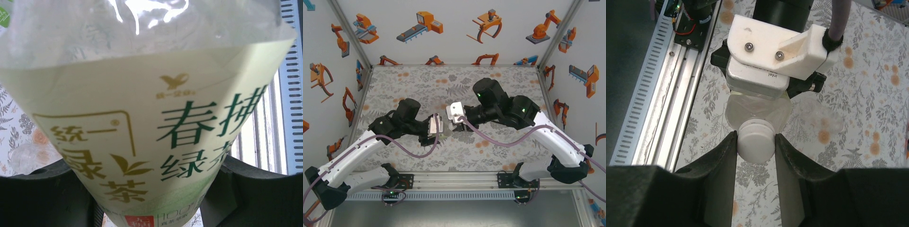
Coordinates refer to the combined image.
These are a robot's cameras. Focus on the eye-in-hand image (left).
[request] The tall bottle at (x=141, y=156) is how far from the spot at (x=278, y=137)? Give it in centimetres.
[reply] 34.6cm
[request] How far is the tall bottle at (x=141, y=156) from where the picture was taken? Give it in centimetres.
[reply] 5.7cm
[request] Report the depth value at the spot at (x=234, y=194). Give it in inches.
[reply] 2.7in
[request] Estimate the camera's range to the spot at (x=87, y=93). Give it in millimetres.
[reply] 43mm
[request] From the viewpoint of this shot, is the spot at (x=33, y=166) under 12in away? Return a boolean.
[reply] false
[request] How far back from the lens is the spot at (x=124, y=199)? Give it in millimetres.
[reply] 73mm
